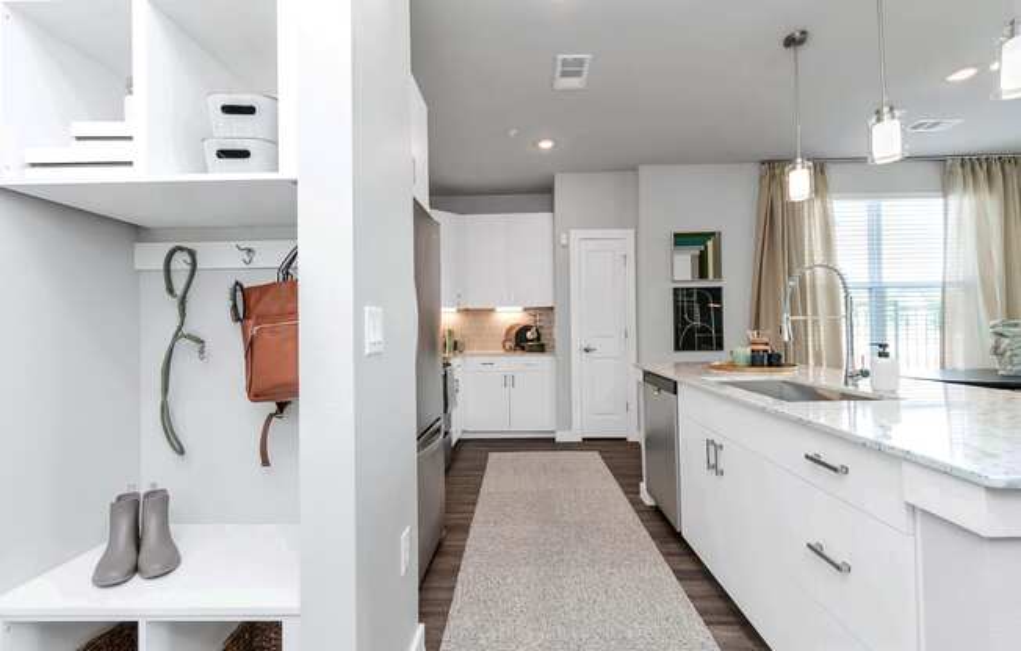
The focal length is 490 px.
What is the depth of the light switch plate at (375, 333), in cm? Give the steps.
Edges: (373, 306), (374, 354)
Actual size: about 11.8 cm
Size in pixels = sqrt((374 - 373)^2 + (354 - 306)^2) = 48 px
Distance = focal length * actual size / size in pixels = 490 * 11.8 / 48 = 120.5 cm
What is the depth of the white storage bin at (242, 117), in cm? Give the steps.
Edges: (208, 116), (277, 118)
Actual size: about 15.3 cm
Size in pixels = sqrt((277 - 208)^2 + (118 - 116)^2) = 69 px
Distance = focal length * actual size / size in pixels = 490 * 15.3 / 69 = 108.7 cm
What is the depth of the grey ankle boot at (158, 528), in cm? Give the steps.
Edges: (159, 488), (158, 578)
Actual size: about 21.5 cm
Size in pixels = sqrt((159 - 158)^2 + (578 - 488)^2) = 90 px
Distance = focal length * actual size / size in pixels = 490 * 21.5 / 90 = 117.1 cm
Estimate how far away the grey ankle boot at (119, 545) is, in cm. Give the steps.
Edges: (134, 491), (110, 587)
Actual size: about 23.2 cm
Size in pixels = sqrt((134 - 110)^2 + (587 - 491)^2) = 99 px
Distance = focal length * actual size / size in pixels = 490 * 23.2 / 99 = 114.8 cm
